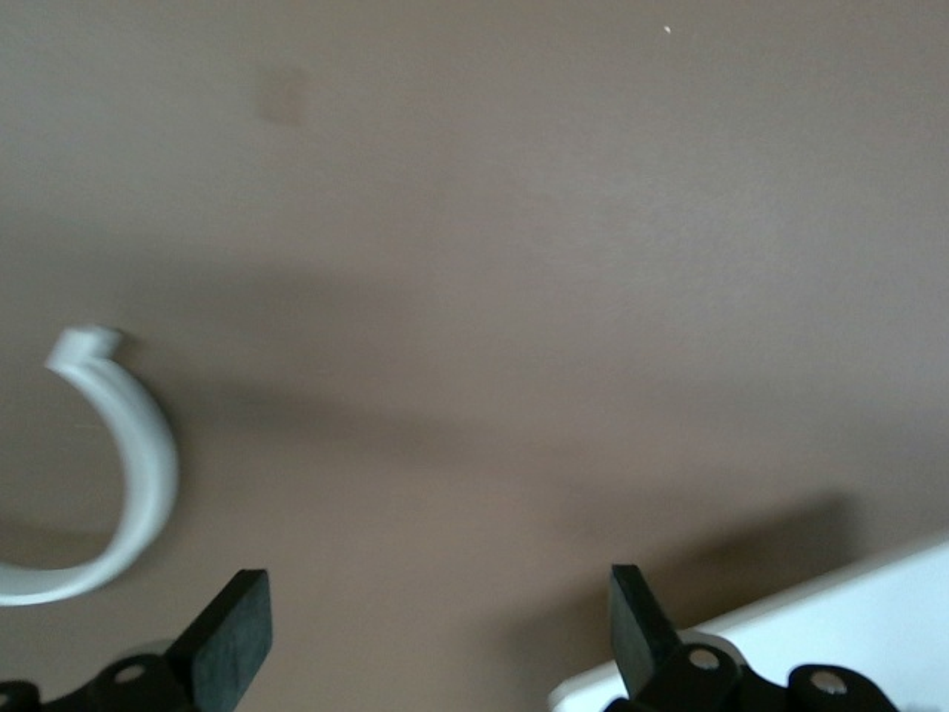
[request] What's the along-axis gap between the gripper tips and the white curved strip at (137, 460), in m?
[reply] around 0.169 m
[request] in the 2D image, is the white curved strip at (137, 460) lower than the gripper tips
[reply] no
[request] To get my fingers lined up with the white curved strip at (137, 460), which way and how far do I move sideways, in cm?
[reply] 19.0 cm left
